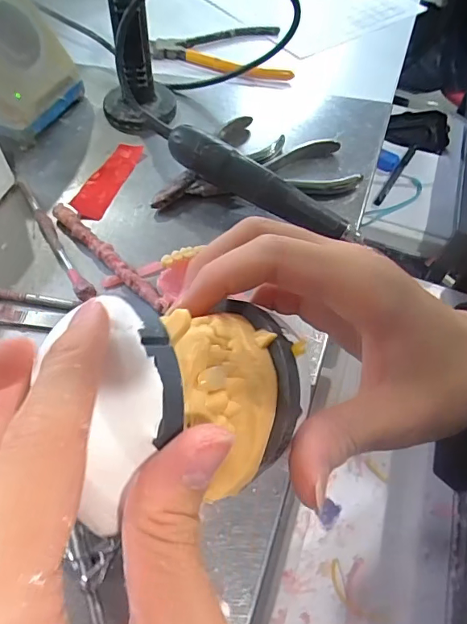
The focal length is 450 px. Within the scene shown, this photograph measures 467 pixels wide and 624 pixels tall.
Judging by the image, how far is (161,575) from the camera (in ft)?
0.336

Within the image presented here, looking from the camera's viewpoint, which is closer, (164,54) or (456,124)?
(164,54)

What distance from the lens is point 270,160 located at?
0.354 m

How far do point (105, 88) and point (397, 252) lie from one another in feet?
1.171

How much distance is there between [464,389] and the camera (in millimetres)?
174

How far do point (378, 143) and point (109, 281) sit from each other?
0.267m

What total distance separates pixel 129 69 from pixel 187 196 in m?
0.103

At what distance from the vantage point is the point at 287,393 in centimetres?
15.3

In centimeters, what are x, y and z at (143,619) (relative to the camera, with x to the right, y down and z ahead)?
(-1.9, 6.6, 9.7)

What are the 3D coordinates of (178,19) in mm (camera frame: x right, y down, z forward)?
(-65, -345, 532)

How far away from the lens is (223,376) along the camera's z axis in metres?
0.143

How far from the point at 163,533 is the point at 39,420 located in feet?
0.134

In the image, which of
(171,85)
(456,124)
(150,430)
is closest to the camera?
(150,430)

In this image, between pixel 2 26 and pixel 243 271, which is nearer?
pixel 243 271

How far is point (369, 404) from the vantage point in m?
0.167

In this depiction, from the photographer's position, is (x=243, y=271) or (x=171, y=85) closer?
(x=243, y=271)

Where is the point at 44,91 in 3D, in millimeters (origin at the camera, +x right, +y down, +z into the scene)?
(-148, -173, 354)

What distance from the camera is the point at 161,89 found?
1.307 ft

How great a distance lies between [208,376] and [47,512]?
65 millimetres

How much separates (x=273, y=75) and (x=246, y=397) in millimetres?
380

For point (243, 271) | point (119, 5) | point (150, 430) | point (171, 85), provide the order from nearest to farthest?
point (150, 430)
point (243, 271)
point (119, 5)
point (171, 85)

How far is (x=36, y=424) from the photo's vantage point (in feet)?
0.300

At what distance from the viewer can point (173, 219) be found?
0.316 metres
